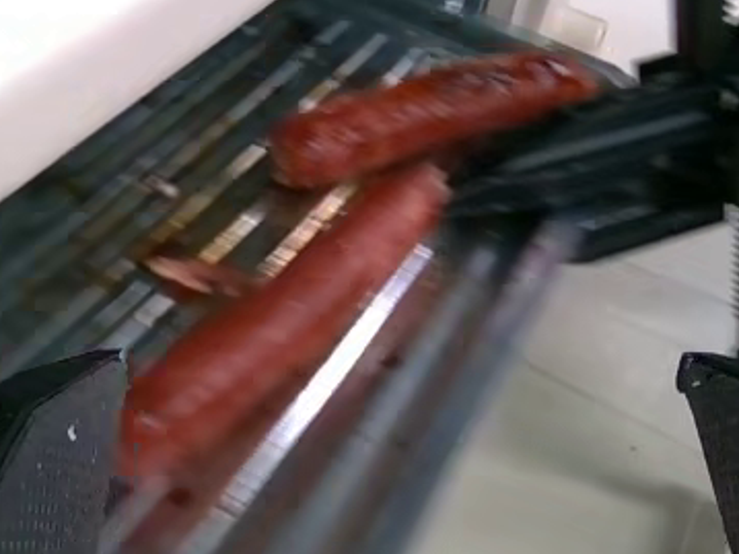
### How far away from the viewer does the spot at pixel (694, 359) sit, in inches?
3.9 inches

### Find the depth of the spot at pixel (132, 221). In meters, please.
0.178 meters

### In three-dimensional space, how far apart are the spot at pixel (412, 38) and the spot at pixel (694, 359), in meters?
0.166 meters

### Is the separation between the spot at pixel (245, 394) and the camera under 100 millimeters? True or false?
false

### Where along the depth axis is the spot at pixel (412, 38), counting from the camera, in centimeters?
24.2 centimeters

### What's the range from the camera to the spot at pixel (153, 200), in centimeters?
18.3 centimeters

